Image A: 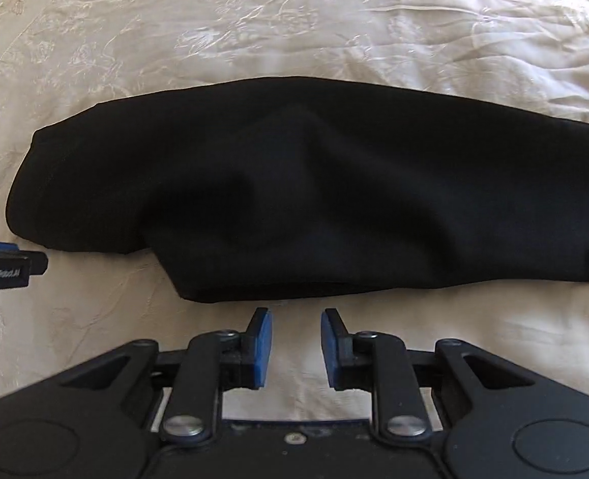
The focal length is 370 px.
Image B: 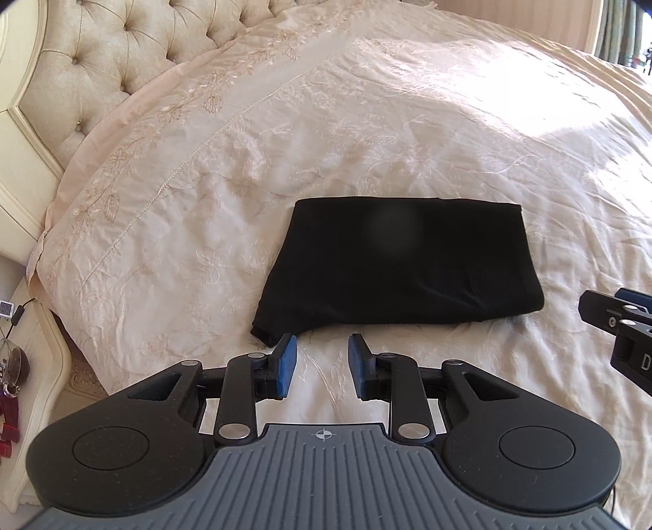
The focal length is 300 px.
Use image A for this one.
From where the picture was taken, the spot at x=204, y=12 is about 14.4 inches away.
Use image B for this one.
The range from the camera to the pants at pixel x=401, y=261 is 12.8 inches.
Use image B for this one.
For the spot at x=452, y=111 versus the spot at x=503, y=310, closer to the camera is the spot at x=503, y=310.
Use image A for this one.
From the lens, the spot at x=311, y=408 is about 7.8 inches away.
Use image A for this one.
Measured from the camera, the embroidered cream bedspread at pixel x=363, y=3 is 12.3 inches away.
